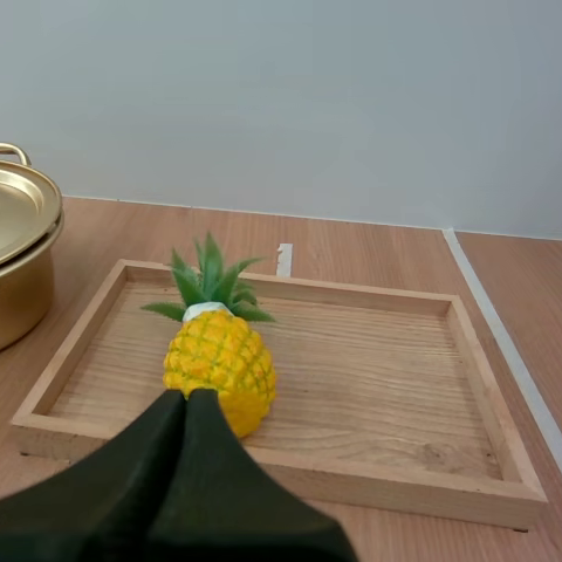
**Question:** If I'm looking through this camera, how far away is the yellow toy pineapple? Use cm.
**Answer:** 21.7

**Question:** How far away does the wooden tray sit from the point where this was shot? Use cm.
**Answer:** 27.1

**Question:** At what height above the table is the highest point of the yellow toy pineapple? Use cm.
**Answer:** 6.8

